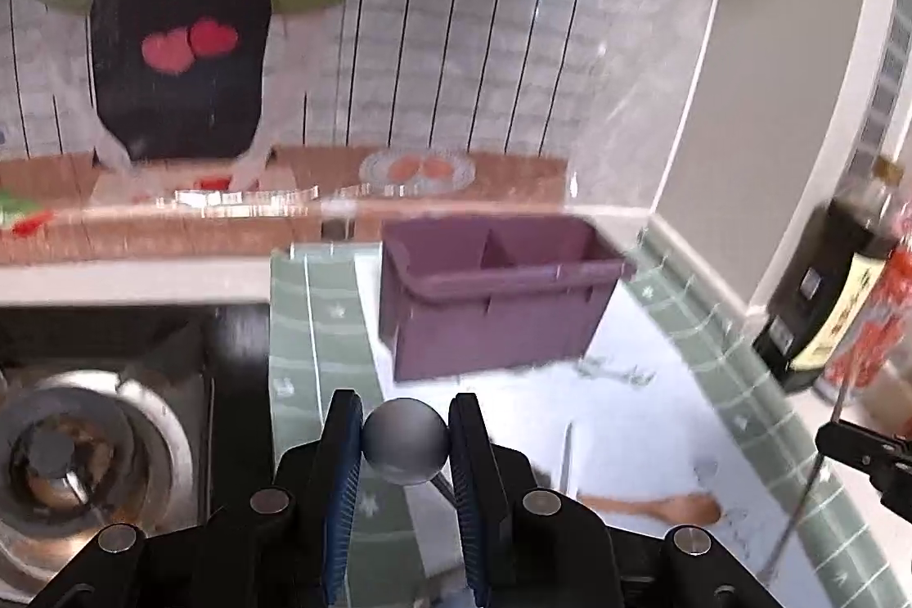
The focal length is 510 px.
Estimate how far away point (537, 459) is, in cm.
34.1
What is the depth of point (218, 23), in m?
0.371
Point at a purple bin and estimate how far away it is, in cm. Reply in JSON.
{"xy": [479, 292], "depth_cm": 33.8}
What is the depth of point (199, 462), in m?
0.293
